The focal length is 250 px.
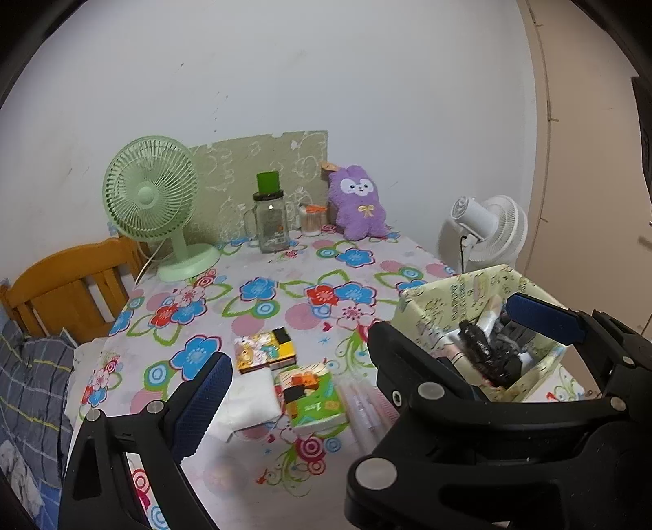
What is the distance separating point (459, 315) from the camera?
295 mm

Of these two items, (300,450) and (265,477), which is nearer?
(265,477)

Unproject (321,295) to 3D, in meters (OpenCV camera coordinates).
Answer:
(-0.013, 0.017, 0.423)

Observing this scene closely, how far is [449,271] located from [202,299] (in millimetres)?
491

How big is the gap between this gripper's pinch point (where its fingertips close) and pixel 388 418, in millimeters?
145

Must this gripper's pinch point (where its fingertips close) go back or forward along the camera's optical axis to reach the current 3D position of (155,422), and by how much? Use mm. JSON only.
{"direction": "back", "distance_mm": 74}

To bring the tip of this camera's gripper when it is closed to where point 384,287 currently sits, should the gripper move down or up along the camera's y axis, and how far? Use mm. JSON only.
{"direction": "up", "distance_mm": 30}

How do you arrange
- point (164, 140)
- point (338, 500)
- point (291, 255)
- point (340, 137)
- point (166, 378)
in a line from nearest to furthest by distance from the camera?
point (338, 500) < point (166, 378) < point (164, 140) < point (291, 255) < point (340, 137)

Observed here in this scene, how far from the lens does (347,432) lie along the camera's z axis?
0.219 meters

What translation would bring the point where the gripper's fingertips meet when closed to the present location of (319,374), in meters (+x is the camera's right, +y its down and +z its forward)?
(-0.010, 0.062, 0.130)

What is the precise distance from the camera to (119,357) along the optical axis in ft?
0.952

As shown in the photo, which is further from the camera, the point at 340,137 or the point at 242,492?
the point at 340,137

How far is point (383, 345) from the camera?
3.54 inches

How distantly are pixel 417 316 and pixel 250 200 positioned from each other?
22.47 inches

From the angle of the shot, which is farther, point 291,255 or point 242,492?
point 291,255

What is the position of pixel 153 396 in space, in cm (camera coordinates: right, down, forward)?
(-22.6, 14.4, 24.1)

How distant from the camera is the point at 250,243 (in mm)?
641

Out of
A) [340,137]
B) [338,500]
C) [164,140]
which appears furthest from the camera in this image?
[340,137]

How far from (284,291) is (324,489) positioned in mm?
329

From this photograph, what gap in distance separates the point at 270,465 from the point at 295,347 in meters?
0.161

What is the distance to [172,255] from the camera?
55.2cm

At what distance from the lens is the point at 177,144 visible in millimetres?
341

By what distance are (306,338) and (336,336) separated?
0.041 m

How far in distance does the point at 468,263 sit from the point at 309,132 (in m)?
0.675

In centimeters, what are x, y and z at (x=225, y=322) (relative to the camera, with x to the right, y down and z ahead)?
(-16.2, 5.9, 37.0)

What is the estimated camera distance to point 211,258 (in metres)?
0.549

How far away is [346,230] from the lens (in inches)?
24.30
